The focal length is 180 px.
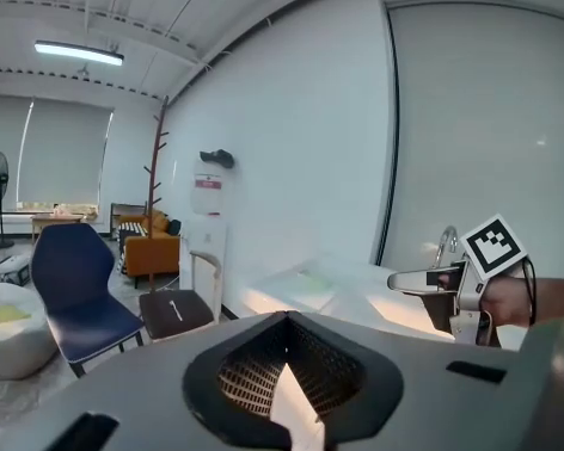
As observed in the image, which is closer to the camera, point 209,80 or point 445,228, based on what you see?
point 445,228

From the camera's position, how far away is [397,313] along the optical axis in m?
0.564

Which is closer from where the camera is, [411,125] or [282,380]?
[282,380]

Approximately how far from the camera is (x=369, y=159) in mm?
740

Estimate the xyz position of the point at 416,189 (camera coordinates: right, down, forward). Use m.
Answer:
(0.649, -0.173, 0.742)

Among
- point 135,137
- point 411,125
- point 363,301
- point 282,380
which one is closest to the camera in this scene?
point 282,380

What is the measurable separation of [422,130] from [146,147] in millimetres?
4298

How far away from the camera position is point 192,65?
5.751 ft

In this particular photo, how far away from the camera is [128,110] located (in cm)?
250.2

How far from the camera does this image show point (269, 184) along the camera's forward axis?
3.747 ft

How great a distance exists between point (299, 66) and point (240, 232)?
126.0 centimetres

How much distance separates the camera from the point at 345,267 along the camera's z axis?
2.603ft

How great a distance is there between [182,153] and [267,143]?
1.734m

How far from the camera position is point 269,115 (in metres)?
1.144

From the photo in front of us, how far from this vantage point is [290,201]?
103.0 centimetres

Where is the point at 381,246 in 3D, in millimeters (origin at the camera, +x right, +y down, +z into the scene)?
(509, 109, 850)

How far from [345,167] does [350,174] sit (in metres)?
0.044

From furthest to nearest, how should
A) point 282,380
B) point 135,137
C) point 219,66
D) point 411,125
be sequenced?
point 135,137, point 219,66, point 411,125, point 282,380

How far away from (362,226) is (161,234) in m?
2.171

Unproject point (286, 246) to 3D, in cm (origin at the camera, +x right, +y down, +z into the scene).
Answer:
(2.5, 12.4, 105.7)

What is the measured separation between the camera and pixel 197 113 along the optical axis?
6.402 feet

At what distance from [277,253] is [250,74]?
155.4cm

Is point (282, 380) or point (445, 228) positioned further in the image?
point (445, 228)
